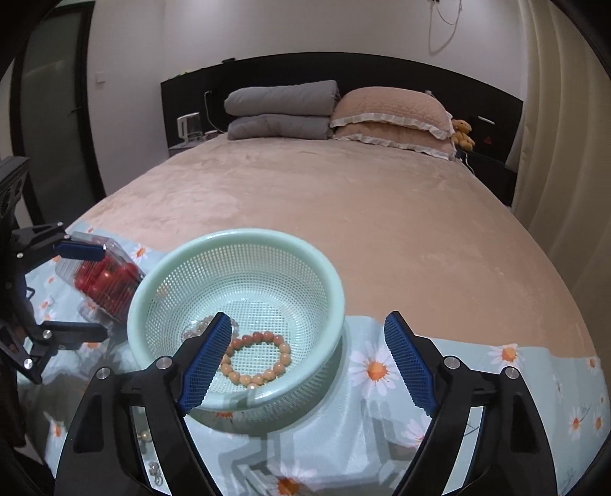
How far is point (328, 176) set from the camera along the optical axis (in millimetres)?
647

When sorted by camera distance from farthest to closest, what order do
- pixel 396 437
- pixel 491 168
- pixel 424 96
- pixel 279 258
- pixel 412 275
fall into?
1. pixel 491 168
2. pixel 424 96
3. pixel 412 275
4. pixel 279 258
5. pixel 396 437

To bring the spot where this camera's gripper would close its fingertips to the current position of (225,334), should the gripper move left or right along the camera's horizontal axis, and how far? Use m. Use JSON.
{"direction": "left", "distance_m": 0.040}

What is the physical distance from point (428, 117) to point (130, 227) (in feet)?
4.288

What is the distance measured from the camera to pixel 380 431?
0.157 meters

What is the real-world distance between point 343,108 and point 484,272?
43.96 inches

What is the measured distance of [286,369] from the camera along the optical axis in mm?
213

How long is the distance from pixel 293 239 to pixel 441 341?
0.212m

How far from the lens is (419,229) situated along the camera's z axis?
42.4cm

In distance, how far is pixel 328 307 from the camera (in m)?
0.199

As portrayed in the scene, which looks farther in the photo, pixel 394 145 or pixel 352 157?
pixel 394 145

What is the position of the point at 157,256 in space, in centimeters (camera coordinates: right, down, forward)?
(-24.9, 0.6, 34.2)

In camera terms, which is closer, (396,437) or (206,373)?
(206,373)

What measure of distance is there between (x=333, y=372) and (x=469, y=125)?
1.707 metres

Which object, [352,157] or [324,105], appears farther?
[324,105]

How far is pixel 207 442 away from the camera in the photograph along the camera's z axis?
0.490 ft

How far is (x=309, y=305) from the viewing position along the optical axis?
0.263 meters

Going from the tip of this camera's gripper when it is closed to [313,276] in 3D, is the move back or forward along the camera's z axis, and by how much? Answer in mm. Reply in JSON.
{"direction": "forward", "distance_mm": 116}

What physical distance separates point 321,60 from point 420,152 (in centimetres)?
92.2

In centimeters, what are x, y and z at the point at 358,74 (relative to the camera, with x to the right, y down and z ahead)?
(35.1, -117.3, 118.4)

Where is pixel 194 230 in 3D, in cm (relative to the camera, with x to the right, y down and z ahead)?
(-20.8, -4.4, 41.2)

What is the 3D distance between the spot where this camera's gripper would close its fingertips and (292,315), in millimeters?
148

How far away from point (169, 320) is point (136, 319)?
0.062 m

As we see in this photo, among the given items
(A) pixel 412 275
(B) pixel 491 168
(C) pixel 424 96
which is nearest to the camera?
(A) pixel 412 275

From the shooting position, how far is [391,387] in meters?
0.191

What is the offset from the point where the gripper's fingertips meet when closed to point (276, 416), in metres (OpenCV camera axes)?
(-0.027, 0.113, 0.049)

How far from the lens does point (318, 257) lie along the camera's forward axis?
0.240 meters
